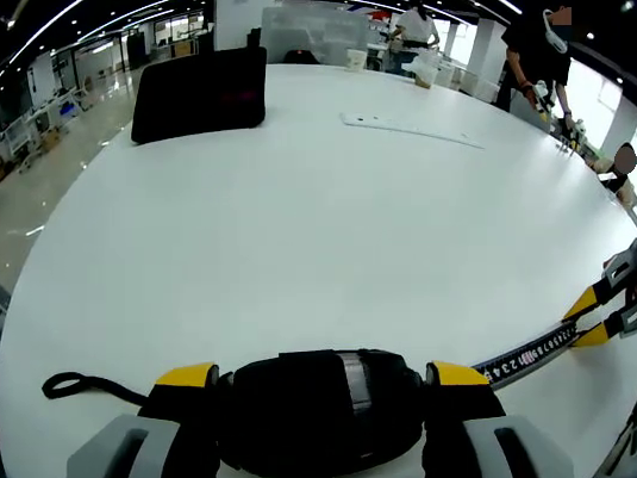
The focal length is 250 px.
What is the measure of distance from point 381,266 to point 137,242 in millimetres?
232

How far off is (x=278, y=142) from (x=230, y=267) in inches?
8.17

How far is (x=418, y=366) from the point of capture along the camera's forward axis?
0.148 metres

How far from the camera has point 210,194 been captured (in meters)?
0.249

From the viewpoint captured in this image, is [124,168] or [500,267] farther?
[124,168]

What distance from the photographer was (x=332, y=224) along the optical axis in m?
0.230

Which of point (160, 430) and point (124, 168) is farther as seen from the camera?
point (124, 168)

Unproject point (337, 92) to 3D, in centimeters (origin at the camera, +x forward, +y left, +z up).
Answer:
(52.3, -4.2, 34.8)

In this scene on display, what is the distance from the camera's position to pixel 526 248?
0.235m

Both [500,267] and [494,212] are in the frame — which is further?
[494,212]

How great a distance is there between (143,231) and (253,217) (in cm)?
11.9

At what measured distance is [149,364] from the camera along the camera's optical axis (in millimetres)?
131

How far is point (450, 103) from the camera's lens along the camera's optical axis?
2.135ft

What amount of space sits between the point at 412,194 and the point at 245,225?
7.29 inches

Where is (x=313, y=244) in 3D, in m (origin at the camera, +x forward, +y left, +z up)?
(0.213, 0.004, -0.005)

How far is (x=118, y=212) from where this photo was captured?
22.7cm

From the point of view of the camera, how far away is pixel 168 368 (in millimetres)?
132

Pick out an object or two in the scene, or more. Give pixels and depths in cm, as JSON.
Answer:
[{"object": "tape measure", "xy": [312, 417], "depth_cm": 6.2}]
